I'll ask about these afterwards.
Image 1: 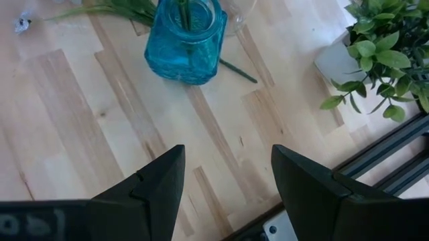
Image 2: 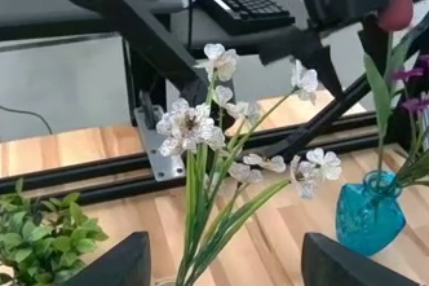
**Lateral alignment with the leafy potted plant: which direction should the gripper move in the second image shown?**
Left.

